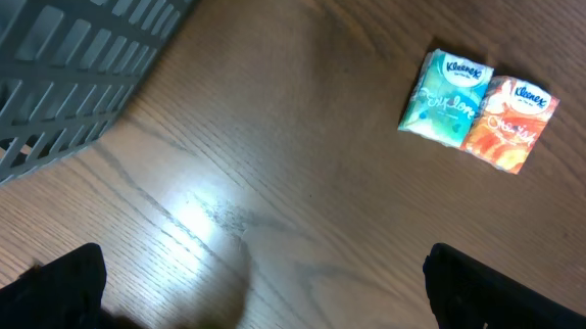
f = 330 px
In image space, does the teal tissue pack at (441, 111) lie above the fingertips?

Yes.

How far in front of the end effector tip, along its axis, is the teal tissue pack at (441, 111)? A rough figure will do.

Approximately 20cm.

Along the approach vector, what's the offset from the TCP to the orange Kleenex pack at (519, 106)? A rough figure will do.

Estimated 20cm.

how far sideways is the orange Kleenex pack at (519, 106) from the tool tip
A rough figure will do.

Should be 22cm to the right.

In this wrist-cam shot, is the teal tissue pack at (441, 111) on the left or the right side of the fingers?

Right.

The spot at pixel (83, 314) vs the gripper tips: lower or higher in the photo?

In the photo, the spot at pixel (83, 314) appears lower than the gripper tips.

